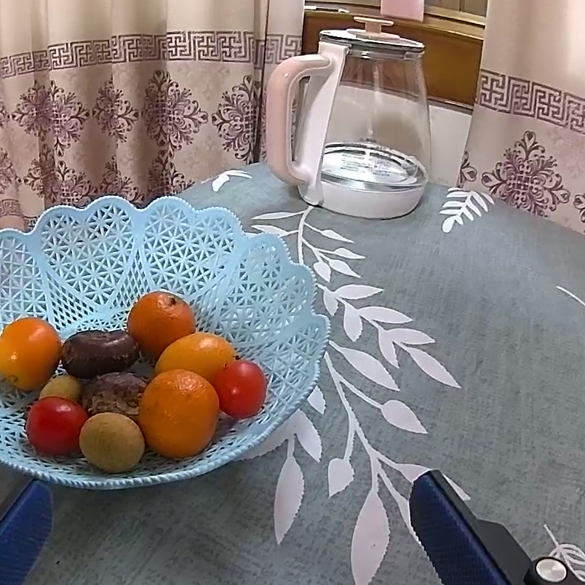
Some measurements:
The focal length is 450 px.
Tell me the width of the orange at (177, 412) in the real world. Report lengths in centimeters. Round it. 4 centimeters.
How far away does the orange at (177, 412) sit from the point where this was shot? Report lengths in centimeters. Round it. 19 centimeters.
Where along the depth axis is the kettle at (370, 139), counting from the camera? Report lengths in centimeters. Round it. 40 centimeters.
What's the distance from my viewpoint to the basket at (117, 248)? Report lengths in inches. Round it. 12 inches.
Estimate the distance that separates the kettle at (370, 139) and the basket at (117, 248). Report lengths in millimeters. 282 millimeters.
